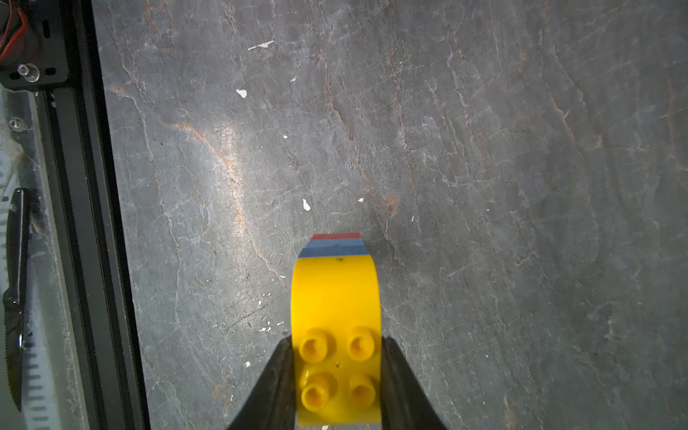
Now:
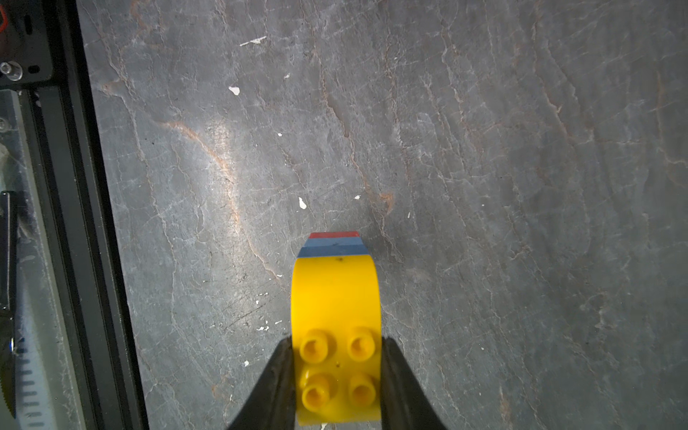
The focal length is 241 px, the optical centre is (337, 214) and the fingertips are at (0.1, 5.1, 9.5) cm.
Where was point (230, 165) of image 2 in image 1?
[236, 166]
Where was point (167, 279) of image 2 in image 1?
[172, 277]
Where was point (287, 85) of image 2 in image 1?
[293, 88]
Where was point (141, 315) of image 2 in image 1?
[145, 312]
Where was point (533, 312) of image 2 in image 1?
[539, 320]
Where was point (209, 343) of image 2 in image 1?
[211, 342]
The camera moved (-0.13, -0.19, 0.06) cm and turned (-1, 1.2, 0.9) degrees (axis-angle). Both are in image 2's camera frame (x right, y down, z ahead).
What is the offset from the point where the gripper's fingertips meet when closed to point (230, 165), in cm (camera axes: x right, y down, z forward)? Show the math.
In image 1: (236, 166)
Lens distortion: small
Corrected for the turn = (236, 166) rotated by (1, -1.2, -0.9) degrees = (229, 163)
Disparity in y = 163 - 165 = -2 px, too small to triangulate
Depth ≈ 23.2 cm
Right of the camera ≈ -10.2 cm
Down from the camera ≈ -4.4 cm
Offset = (right, down, depth) - fingertips = (-10.2, -4.4, 23.2) - (0.1, 5.1, 9.5) = (-10.3, -9.5, 13.7) cm
Is that point where the fingertips would close? no
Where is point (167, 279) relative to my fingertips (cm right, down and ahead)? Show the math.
In image 1: (172, 277)
Lens distortion: small
Corrected for the turn = (172, 277) rotated by (1, -1.2, -0.9) degrees = (166, 276)
Disparity in y = 276 - 279 = -3 px, too small to triangulate
Depth ≈ 24.3 cm
Right of the camera ≈ -17.1 cm
Down from the camera ≈ 6.1 cm
Offset = (right, down, depth) - fingertips = (-17.1, 6.1, 24.3) - (0.1, 5.1, 9.5) = (-17.2, 1.0, 14.8) cm
Is that point where the fingertips would close? no
